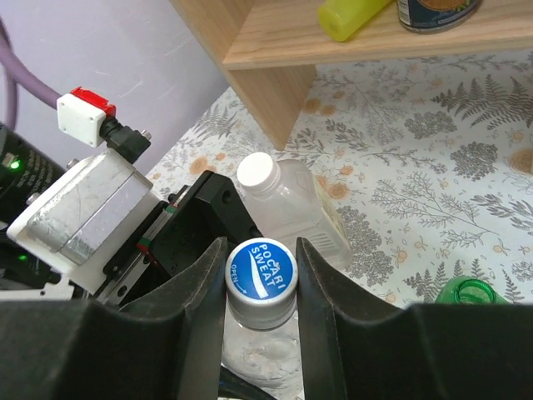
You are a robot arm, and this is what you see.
Would a coin placed midway between the yellow tube and the slim bottle located at [252, 312] be on the right of the slim bottle located at [252, 312] in the photo?
1: yes 2: no
1
Someone ordered these by distance from the lens, farthest first: the white cap located at [261, 268], then the yellow tube. Is that wrong or correct?
1: wrong 2: correct
1
If this photo were flipped left-to-right, would the yellow tube be to the left or right of the white cap located at [261, 268]?
1: right 2: left
2
With pixel rows counted downward from the top edge, which has the larger row number, the yellow tube or the white cap located at [261, 268]?
1: the yellow tube 2: the white cap
2
